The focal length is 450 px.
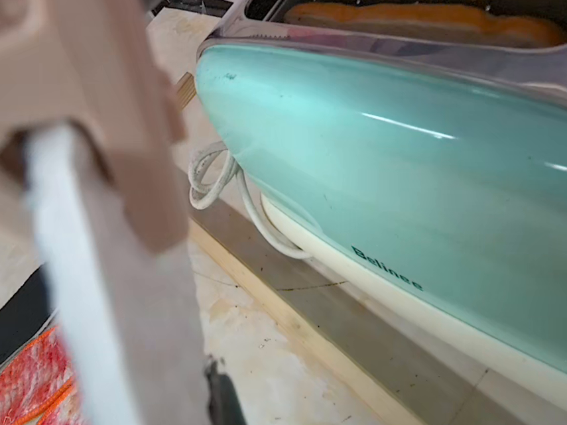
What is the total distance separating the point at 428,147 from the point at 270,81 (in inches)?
2.90

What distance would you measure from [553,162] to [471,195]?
0.096 ft

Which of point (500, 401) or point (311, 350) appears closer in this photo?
point (500, 401)

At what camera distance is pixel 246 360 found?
348mm

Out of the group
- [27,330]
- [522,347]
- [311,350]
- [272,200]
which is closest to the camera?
[522,347]

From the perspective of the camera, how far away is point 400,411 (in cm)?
28.0

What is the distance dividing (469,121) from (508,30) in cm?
4.9

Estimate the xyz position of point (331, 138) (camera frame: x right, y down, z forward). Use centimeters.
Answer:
(1.9, -3.0, 19.2)

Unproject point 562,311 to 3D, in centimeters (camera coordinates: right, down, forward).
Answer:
(9.9, 3.2, 19.6)

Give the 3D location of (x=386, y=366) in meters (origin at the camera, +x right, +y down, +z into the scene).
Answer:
(0.059, 0.088, 0.312)

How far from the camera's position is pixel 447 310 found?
26.9 cm

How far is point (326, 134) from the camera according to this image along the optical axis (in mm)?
192

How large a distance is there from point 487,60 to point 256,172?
0.177 m

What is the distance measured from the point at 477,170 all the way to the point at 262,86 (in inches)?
3.68

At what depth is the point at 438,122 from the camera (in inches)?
6.15

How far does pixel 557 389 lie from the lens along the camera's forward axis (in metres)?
0.254

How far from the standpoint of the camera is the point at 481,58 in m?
0.150

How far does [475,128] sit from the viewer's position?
0.150 m

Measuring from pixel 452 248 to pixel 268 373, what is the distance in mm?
181

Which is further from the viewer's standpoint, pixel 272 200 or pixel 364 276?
pixel 272 200

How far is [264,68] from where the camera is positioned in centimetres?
20.1

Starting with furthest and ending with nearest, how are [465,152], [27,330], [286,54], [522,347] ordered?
[27,330] > [522,347] > [286,54] > [465,152]
